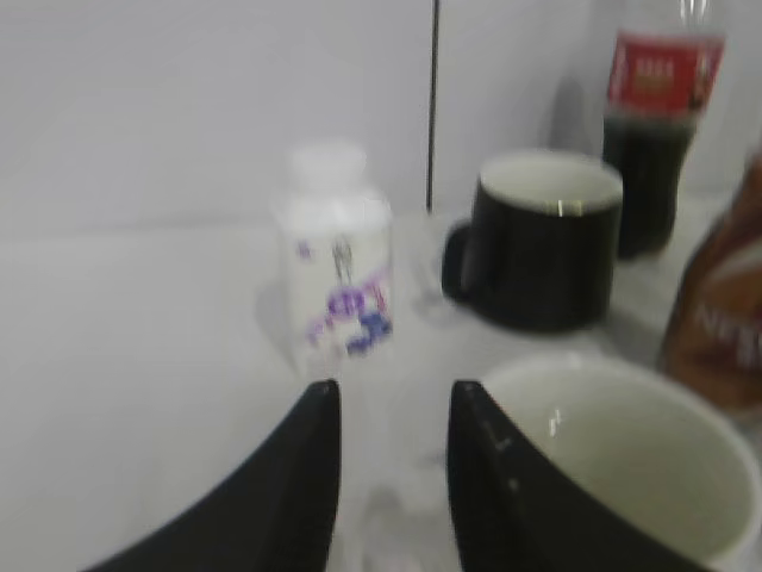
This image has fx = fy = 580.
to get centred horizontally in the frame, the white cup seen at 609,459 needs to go left.
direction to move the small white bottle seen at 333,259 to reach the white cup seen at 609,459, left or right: right
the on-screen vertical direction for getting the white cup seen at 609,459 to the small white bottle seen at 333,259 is up
